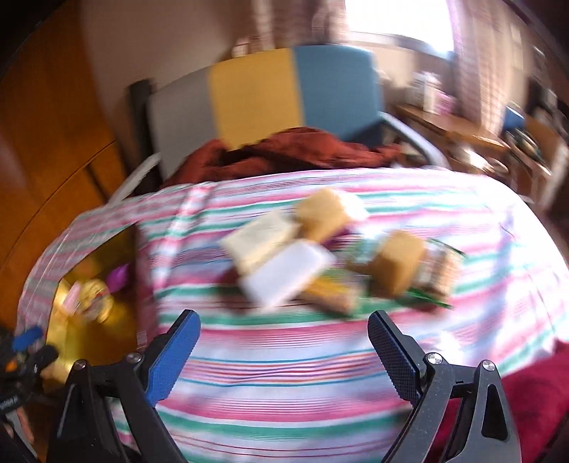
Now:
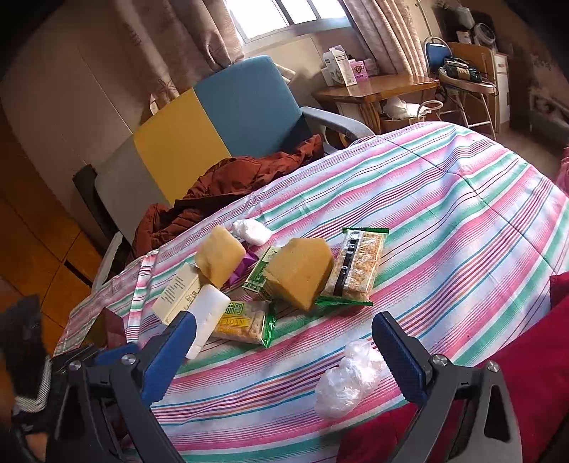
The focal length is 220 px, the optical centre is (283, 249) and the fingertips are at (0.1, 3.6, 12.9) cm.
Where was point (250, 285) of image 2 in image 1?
[345, 255]
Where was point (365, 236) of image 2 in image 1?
[448, 251]
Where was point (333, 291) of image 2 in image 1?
[425, 286]
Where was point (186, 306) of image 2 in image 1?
[270, 253]
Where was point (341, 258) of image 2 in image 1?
[430, 261]
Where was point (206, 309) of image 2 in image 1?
[307, 264]
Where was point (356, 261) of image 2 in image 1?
[440, 269]
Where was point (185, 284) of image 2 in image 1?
[277, 230]
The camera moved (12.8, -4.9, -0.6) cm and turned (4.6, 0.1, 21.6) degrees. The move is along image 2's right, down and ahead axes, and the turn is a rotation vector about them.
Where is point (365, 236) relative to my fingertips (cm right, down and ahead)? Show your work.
Same point in image 1: (448, 251)
Lens distortion: too large to triangulate
Estimated depth ≈ 25.8 cm
Right of the camera ≈ 10.1 cm
Down from the camera ≈ -1.6 cm
From the fingertips = (right, down, depth) - fingertips = (10.1, -1.6, 25.8) - (0.1, 3.6, 12.9) = (10.0, -5.2, 12.9) cm
Is that point where the fingertips would close? no
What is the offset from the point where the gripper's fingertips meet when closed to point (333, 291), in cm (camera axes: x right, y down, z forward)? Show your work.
Same point in image 1: (425, 286)
Lens distortion: too large to triangulate
Estimated depth ≈ 22.9 cm
Right of the camera ≈ 5.4 cm
Down from the camera ≈ 4.5 cm
From the fingertips = (right, down, depth) - fingertips = (5.4, 4.5, 22.9) - (0.1, 3.6, 12.9) = (5.3, 0.9, 10.0) cm
Is that point where the fingertips would close? no
